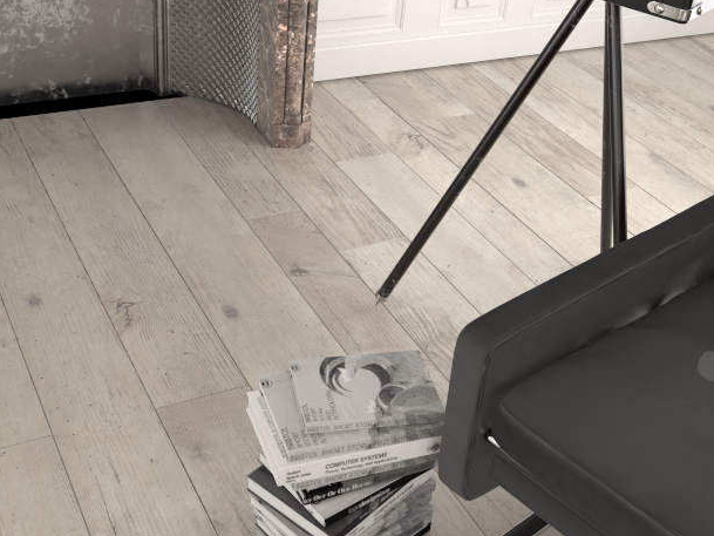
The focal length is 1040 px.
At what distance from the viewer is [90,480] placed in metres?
2.07

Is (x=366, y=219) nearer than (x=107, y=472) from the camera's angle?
No

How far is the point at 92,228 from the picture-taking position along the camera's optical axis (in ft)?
9.30

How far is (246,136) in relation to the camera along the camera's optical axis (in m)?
3.37

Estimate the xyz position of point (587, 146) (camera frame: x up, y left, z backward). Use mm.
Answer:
(417, -790, -3524)

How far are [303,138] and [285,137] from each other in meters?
0.07

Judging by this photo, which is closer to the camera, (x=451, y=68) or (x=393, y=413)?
(x=393, y=413)

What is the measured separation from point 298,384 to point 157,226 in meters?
1.20

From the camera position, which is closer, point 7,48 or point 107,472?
point 107,472

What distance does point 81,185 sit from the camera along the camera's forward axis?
3018 millimetres

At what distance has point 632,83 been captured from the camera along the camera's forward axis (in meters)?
4.02

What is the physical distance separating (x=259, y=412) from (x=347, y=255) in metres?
1.07

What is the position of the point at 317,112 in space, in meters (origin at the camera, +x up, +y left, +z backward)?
(0.54, 0.14, -3.57)

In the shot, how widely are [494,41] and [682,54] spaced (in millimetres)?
892

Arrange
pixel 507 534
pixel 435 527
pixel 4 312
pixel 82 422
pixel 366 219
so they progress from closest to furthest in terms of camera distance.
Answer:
pixel 507 534 → pixel 435 527 → pixel 82 422 → pixel 4 312 → pixel 366 219

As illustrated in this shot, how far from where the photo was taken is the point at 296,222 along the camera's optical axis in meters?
2.95

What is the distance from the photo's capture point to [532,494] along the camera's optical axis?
62.4 inches

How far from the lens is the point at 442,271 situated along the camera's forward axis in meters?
2.80

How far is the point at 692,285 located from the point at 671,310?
0.16 metres

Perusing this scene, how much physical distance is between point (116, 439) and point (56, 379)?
24 centimetres

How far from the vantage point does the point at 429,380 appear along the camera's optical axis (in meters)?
1.84

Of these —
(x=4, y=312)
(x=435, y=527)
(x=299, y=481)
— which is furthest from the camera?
(x=4, y=312)

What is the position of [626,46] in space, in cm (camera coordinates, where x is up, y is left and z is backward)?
(94, -115, -437)
